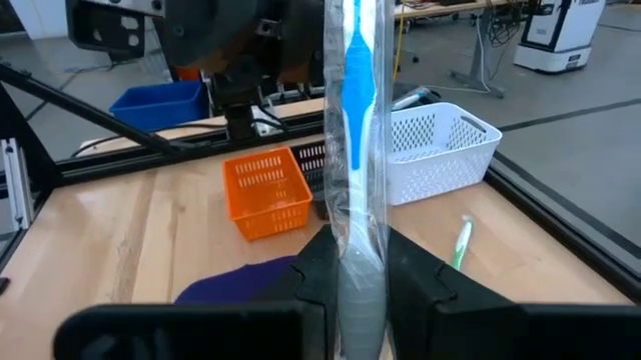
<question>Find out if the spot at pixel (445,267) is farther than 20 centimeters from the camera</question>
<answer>no</answer>
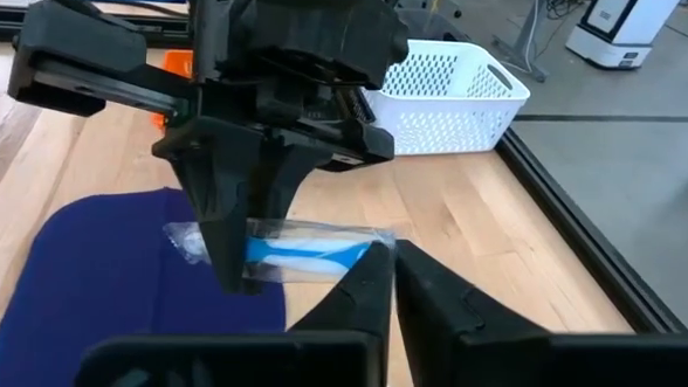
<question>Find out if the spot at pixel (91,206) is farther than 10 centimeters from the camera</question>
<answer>yes</answer>
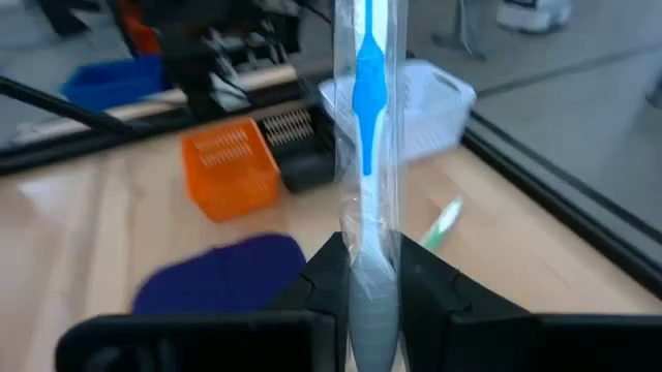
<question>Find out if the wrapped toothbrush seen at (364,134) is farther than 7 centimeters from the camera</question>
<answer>yes</answer>
